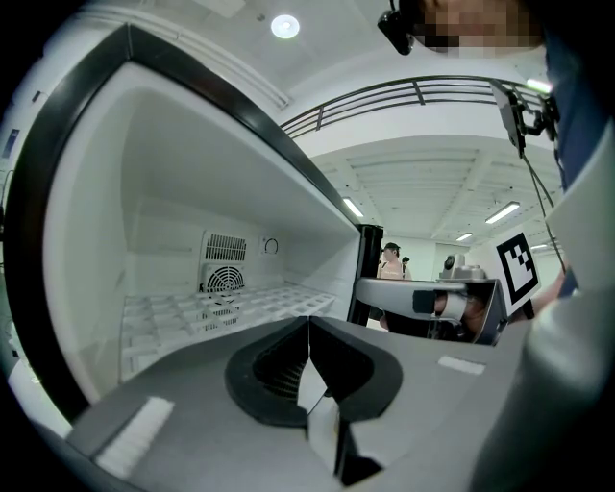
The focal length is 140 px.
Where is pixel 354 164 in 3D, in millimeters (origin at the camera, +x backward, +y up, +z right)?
(-2115, 1300, 761)

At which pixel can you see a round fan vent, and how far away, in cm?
(223, 280), 25.5 cm

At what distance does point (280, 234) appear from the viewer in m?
0.387

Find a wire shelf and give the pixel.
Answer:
[222, 308]

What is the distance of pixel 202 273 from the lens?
0.746ft

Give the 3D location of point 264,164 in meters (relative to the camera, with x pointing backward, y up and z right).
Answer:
(-0.085, 0.052, -0.027)

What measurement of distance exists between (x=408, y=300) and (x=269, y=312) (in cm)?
18.0

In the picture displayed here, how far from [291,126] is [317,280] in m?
3.176

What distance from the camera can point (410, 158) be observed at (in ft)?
5.232

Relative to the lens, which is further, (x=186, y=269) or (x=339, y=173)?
(x=339, y=173)

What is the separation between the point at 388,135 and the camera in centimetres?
118.8

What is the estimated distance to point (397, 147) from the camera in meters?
1.253

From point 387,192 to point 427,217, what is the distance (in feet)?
5.661

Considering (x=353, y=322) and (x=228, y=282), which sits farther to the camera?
(x=353, y=322)

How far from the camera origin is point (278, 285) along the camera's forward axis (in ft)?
1.220

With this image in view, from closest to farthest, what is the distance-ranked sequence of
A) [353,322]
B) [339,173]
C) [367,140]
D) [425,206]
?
[353,322] < [367,140] < [339,173] < [425,206]

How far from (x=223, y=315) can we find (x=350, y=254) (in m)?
0.272

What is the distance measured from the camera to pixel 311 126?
2044mm

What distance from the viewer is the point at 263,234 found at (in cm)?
34.8
